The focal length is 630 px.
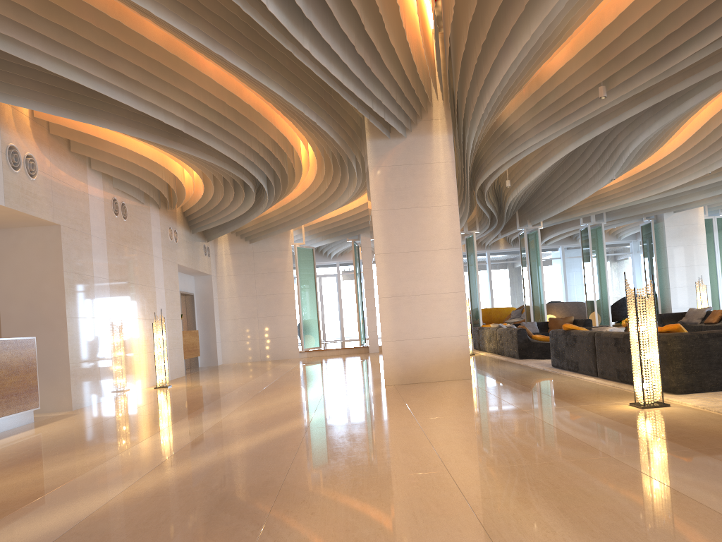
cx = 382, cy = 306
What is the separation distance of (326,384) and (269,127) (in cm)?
403

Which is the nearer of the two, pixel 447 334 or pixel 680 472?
pixel 680 472

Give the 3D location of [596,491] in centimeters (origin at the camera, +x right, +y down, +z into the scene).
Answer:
(106, 91, 310)

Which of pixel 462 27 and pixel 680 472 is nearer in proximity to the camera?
pixel 680 472

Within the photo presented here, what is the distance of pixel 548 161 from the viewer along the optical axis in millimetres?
11447

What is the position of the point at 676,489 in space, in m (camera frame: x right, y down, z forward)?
(1.43, 0.89, 3.04)

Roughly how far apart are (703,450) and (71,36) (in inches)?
246

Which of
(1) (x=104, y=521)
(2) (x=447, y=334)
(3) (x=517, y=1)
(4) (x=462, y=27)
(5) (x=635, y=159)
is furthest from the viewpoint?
(5) (x=635, y=159)

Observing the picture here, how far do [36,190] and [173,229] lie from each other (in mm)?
6239

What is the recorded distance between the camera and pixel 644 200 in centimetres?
1638

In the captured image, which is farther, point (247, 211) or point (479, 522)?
point (247, 211)

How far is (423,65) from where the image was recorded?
8.24m

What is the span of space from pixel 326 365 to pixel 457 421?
894 cm

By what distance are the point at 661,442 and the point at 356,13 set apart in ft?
16.4

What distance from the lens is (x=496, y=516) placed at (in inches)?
112

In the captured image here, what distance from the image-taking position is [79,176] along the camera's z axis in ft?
31.1

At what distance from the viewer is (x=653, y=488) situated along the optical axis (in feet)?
10.1

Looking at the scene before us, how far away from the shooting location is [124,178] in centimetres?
1083

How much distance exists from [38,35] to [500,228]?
1606 centimetres

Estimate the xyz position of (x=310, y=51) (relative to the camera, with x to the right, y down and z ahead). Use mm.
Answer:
(-682, -2419, 5914)

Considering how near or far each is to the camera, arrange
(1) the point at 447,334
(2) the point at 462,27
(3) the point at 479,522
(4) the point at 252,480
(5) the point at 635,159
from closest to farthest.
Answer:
(3) the point at 479,522 < (4) the point at 252,480 < (2) the point at 462,27 < (1) the point at 447,334 < (5) the point at 635,159

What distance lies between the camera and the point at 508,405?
20.2ft

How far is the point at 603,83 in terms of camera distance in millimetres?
7925
